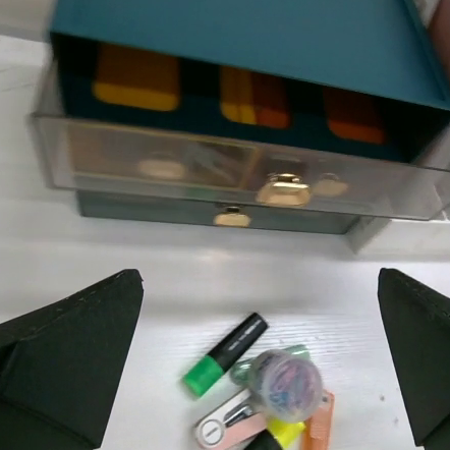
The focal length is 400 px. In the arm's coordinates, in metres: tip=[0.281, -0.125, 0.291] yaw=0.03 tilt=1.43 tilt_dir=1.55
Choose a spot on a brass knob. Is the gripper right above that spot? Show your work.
Brass knob: pixel (284, 189)
Going straight down, the gripper lands at: (178, 393)
Offset right in the image ~ 0.041 m
Offset up in the image ~ 0.109 m
Image right, in the arm's axes = (cos(yaw), sin(yaw)) = (cos(0.03), sin(0.03)) = (1.000, 0.030)
Image up, in the arm's axes = (-sin(yaw), cos(yaw)) = (-0.030, 1.000)
Move = offset right * image right + offset up * image up = 0.041 * (1.000, 0.030) + 0.109 * (-0.030, 1.000) = (0.038, 0.110) m
Target = tip + move = (0.281, -0.125) + (0.038, 0.110) = (0.319, -0.015) m
Distance to move = sqrt(0.038**2 + 0.110**2) = 0.116 m
Lined up (within 0.02 m)? 0.116 >= 0.02, so no
